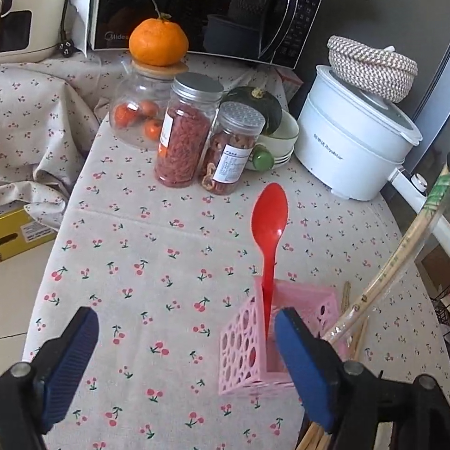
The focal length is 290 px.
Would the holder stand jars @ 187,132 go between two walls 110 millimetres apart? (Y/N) Y.
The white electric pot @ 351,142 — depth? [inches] 14.9 inches.
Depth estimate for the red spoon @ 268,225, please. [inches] It's 7.3 inches away.
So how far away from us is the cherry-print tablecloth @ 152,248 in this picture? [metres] Roughly 0.314 metres from the viewpoint.
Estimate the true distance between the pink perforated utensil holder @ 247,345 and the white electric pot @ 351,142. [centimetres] Estimated: 36.8 centimetres.
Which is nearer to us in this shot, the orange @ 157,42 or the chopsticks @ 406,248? It looks like the chopsticks is nearer.
